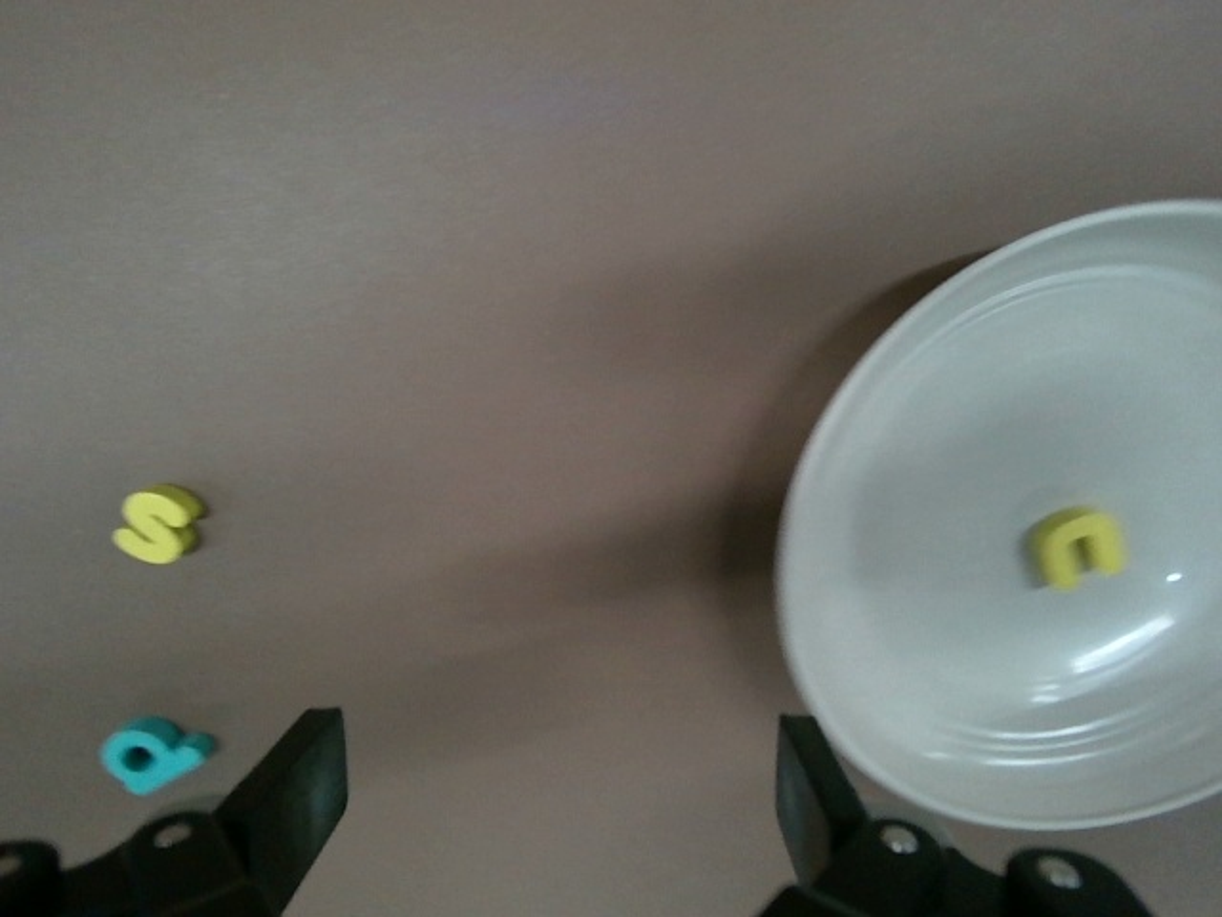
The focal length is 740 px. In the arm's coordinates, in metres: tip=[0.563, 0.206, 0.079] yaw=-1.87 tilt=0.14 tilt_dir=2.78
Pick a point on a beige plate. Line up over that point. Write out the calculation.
Beige plate: at (860, 575)
Spot straight below the gripper: (582, 576)
Offset right in the picture ≈ 0.089 m
Offset up in the picture ≈ 0.002 m
Picture right, in the arm's axes = (cos(yaw), sin(yaw)) = (cos(-1.87), sin(-1.87)) = (-0.295, -0.956)
Picture up, in the arm's axes = (-sin(yaw), cos(yaw)) = (0.956, -0.295)
Move = offset right × picture right + offset up × picture up = 0.089 × (-0.295, -0.956) + 0.002 × (0.956, -0.295) = (-0.024, -0.086) m
Target = tip + move = (0.563, 0.206) + (-0.024, -0.086) = (0.539, 0.120) m
Distance to move = √((-0.024)² + (-0.086)²) = 0.089 m
Lined up already (within 0.02 m)? 0.089 ≥ 0.02, so no
